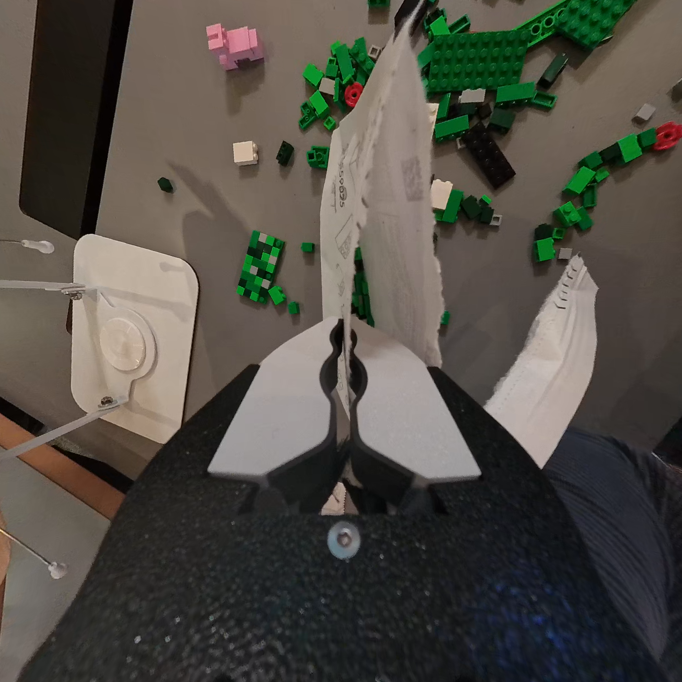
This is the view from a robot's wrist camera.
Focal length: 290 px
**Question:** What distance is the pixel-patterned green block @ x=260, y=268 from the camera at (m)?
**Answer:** Roughly 0.280 m

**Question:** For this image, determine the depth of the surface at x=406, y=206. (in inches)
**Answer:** Roughly 3.7 in

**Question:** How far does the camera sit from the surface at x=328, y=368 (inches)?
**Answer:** Roughly 3.9 in

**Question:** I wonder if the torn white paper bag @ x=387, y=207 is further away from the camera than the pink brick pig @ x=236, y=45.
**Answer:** No

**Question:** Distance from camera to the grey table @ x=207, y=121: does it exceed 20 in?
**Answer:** No

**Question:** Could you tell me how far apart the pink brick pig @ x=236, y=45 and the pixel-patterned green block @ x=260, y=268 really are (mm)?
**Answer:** Roughly 180 mm

